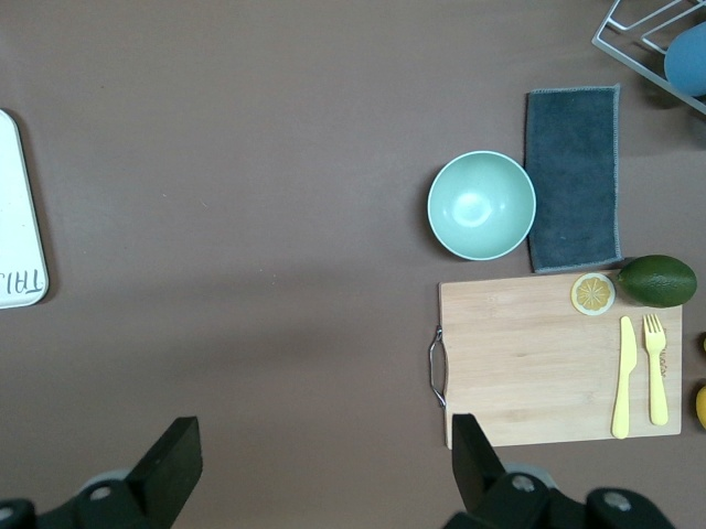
i need the depth for the point at (530, 399)
[m] Tell me briefly. 0.59 metres, roughly.
distance from camera to the point at (259, 466) (m)? Tell me briefly. Around 0.61 metres.
how far away is the point at (95, 496) from the camera in this shot
[m] Tell me briefly. It's roughly 0.10 metres from the lens.
Can you tell how far the point at (530, 186) is from the camera (m)? Tell me briefly. Approximately 0.52 metres.
Does the camera see the point at (327, 303) at a greater distance than the point at (478, 459)? yes
what is distance of the point at (70, 276) to the camera
[m] Tell me briefly. The camera is 0.58 metres from the point at (70, 276).
